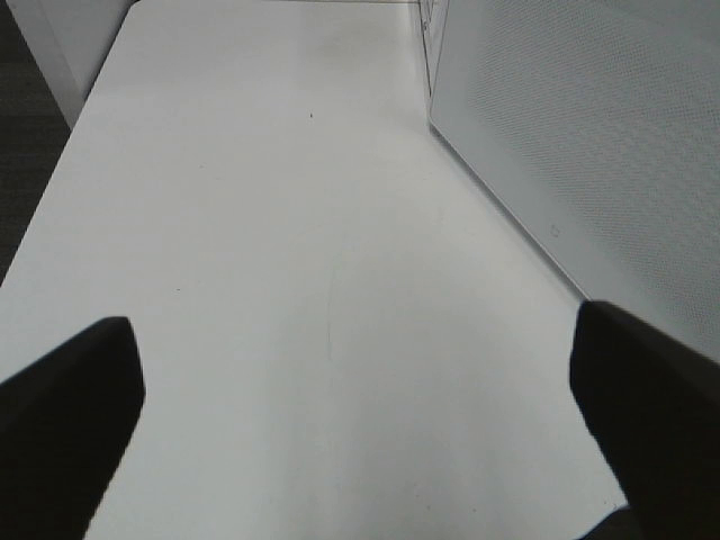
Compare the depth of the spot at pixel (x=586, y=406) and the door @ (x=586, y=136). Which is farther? the door @ (x=586, y=136)
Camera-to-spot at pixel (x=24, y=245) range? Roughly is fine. 46 centimetres
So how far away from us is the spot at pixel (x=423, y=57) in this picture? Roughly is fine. 63 centimetres
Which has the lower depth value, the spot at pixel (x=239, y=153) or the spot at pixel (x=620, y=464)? the spot at pixel (x=620, y=464)
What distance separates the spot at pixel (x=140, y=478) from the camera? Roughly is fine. 35 centimetres
